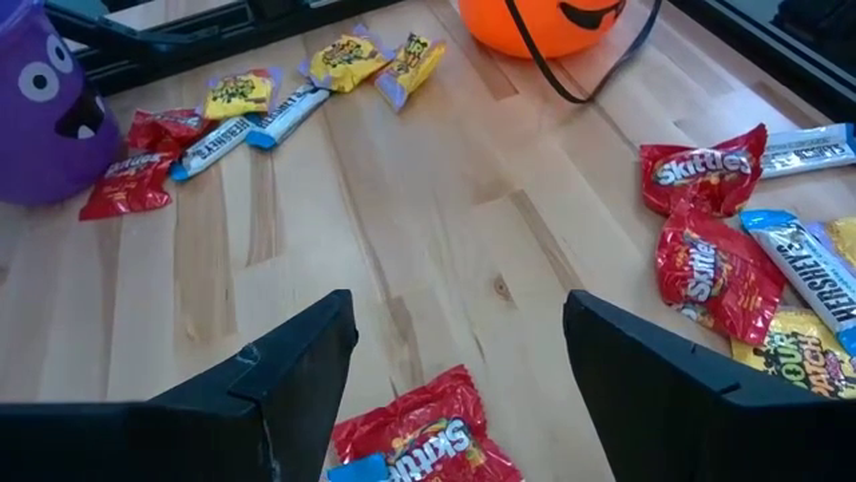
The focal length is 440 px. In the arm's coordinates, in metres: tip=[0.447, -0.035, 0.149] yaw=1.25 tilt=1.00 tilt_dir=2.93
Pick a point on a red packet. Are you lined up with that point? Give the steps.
Red packet: at (428, 435)
Going straight down, the gripper lands at: (491, 438)
Error right in the picture ≈ -0.031 m
Error up in the picture ≈ 0.001 m
Picture right, in the arm's axes = (cos(yaw), sin(yaw)) = (cos(1.25), sin(1.25)) = (0.315, 0.949)
Picture up, in the arm's axes = (-sin(yaw), cos(yaw)) = (-0.949, 0.315)
Move = error right * picture right + error up * picture up = -0.031 * (0.315, 0.949) + 0.001 * (-0.949, 0.315) = (-0.011, -0.029) m
Goal = tip + move = (0.447, -0.035) + (-0.011, -0.029) = (0.436, -0.064) m
Distance to move = sqrt((-0.011)^2 + (-0.029)^2) = 0.031 m
Lined up (within 0.02 m)? 0.031 >= 0.02, so no
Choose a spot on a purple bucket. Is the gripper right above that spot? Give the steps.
Purple bucket: at (39, 109)
Going straight down, the gripper lands at: (491, 438)
Error right in the picture ≈ -0.307 m
Error up in the picture ≈ 0.212 m
Picture right, in the arm's axes = (cos(yaw), sin(yaw)) = (cos(1.25), sin(1.25)) = (0.315, 0.949)
Picture up, in the arm's axes = (-sin(yaw), cos(yaw)) = (-0.949, 0.315)
Move = error right * picture right + error up * picture up = -0.307 * (0.315, 0.949) + 0.212 * (-0.949, 0.315) = (-0.298, -0.225) m
Goal = tip + move = (0.447, -0.035) + (-0.298, -0.225) = (0.149, -0.260) m
Distance to move = sqrt((-0.298)^2 + (-0.225)^2) = 0.373 m
Lined up (within 0.02 m)? 0.373 >= 0.02, so no
